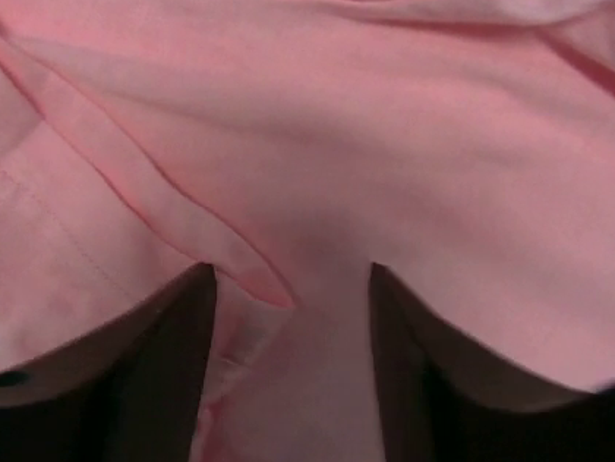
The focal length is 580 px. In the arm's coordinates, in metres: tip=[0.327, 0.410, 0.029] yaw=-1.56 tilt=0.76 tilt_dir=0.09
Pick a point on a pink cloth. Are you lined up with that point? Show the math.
Pink cloth: at (290, 71)
Where the gripper would land if it went straight down: (294, 272)
Offset right in the picture ≈ 0.000 m
Offset up in the picture ≈ 0.054 m
Picture right, in the arm's axes = (cos(yaw), sin(yaw)) = (cos(-1.56), sin(-1.56)) = (0.011, -1.000)
Picture up, in the arm's axes = (-sin(yaw), cos(yaw)) = (1.000, 0.011)
Move = offset right * picture right + offset up * picture up = 0.000 * (0.011, -1.000) + 0.054 * (1.000, 0.011) = (0.054, 0.001) m
Target = tip + move = (0.327, 0.410) + (0.054, 0.001) = (0.381, 0.411) m
Length of the move = sqrt(0.054^2 + 0.001^2) = 0.054 m
Lined up (within 0.02 m)? 0.054 >= 0.02, so no
